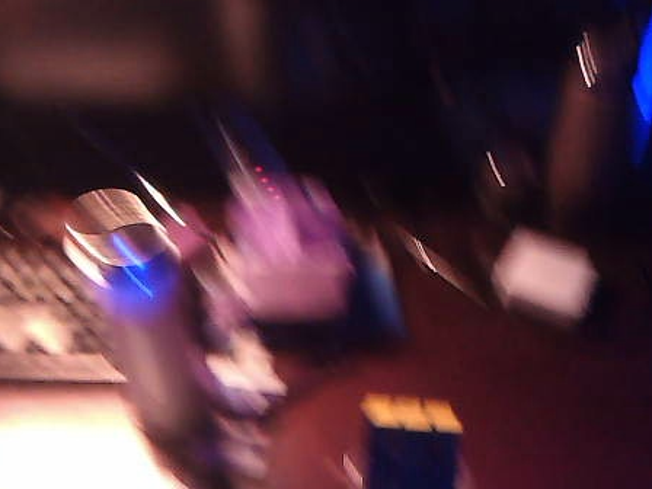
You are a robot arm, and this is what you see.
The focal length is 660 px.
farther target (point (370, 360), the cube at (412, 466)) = point (370, 360)
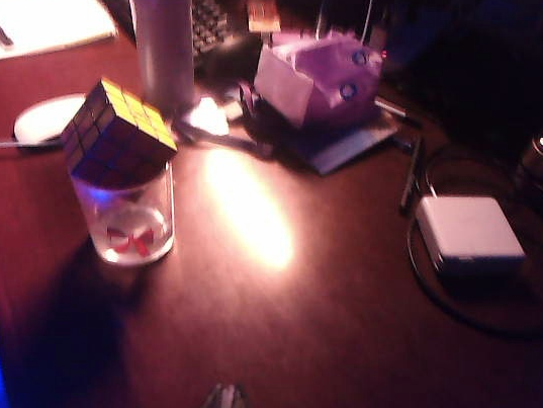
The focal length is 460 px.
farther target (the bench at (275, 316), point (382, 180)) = point (382, 180)
